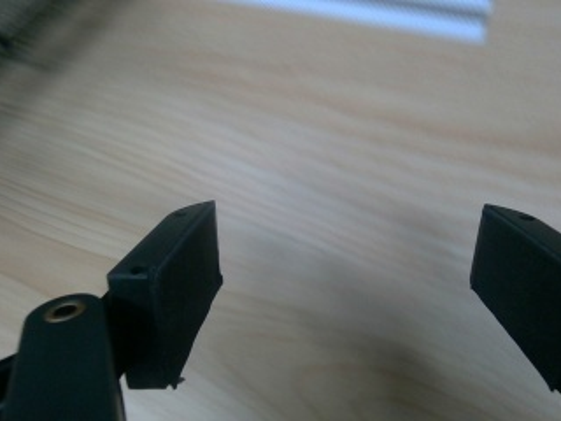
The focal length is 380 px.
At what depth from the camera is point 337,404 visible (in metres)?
0.121

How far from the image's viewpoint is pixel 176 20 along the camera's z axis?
0.742 ft

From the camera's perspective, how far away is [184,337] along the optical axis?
80 millimetres

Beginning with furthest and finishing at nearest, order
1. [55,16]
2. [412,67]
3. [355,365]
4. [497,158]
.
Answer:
[55,16] > [412,67] > [497,158] > [355,365]

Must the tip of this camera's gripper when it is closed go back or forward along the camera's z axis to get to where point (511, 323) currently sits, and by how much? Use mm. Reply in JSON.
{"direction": "back", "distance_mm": 29}

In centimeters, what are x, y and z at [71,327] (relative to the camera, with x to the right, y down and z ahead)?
(-3.3, 1.8, 6.2)

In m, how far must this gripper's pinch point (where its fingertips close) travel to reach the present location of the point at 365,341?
0.042

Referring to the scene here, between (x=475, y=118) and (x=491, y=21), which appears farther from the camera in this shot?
(x=491, y=21)

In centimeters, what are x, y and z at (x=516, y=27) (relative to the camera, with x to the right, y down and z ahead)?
(12.0, -9.3, 18.4)

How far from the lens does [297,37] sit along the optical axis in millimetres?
204

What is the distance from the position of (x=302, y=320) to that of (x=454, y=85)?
5.06 inches

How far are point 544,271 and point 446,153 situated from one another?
0.095m

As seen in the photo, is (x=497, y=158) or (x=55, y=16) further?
(x=55, y=16)

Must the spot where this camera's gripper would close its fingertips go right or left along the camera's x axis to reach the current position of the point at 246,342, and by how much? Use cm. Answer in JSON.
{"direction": "left", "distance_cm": 2.9}

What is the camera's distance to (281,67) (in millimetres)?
195

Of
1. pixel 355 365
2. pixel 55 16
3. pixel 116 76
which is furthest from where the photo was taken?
pixel 55 16

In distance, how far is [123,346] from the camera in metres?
0.071

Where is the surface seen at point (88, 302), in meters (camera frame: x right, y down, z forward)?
(-0.033, 0.016, 0.068)

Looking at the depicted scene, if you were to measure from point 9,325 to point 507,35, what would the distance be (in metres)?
0.256

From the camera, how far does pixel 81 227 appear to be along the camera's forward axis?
16.9 cm

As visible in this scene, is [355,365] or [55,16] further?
[55,16]

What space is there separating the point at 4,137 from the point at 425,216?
0.207 metres

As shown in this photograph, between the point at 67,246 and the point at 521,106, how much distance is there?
0.676 ft

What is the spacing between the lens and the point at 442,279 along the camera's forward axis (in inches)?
5.24

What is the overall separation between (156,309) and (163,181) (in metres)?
0.113

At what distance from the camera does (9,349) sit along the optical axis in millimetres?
147

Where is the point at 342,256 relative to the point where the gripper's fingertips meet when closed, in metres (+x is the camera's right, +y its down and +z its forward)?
(0.007, 0.009, 0.032)
